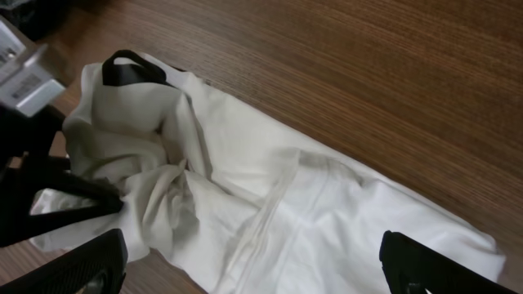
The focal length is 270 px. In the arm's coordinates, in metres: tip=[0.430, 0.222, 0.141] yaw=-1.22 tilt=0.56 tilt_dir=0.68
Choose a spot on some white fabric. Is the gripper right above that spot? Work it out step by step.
White fabric: at (270, 220)
Where the gripper would land: (290, 201)
Error right in the image ~ -0.018 m
Error up in the image ~ -0.017 m
Image right, in the arm's axes = (cos(yaw), sin(yaw)) = (cos(-1.22), sin(-1.22)) = (0.344, -0.939)
Image up, in the arm's axes = (-sin(yaw), cos(yaw)) = (0.939, 0.344)
Move = error right * image right + error up * image up = -0.018 * (0.344, -0.939) + (-0.017) * (0.939, 0.344) = (-0.022, 0.011) m
New position = tip + move = (0.430, 0.222) + (-0.022, 0.011) = (0.408, 0.233) m
Length of the move = sqrt((-0.022)**2 + 0.011**2) = 0.025 m
Lined up (within 0.02 m)? 0.025 >= 0.02, so no
